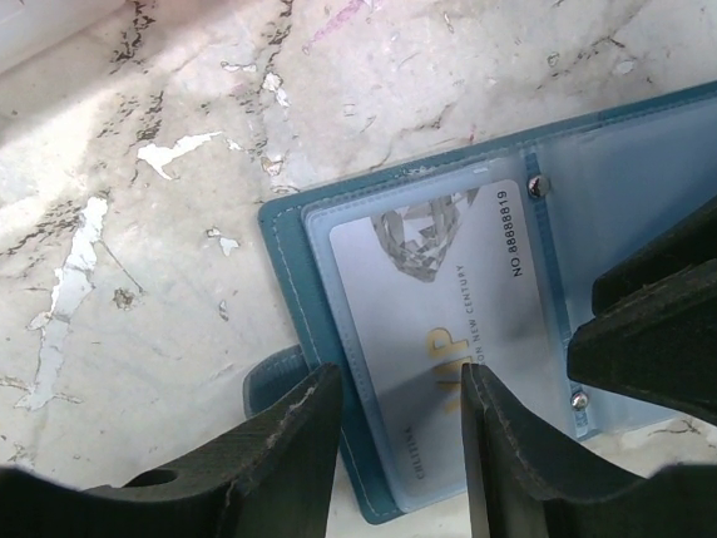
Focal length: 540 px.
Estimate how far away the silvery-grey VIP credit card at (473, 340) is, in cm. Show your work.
True span ≈ 5.9 cm
Endpoints: (351, 370), (546, 323)
Span in the image = √((546 - 351)² + (370 - 323)²) = 201 px
Depth = focal length × true span / span in the image = 540 × 5.9 / 201 = 15.9 cm
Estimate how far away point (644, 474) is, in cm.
20.0
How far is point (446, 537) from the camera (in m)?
0.19
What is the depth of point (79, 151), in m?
0.13
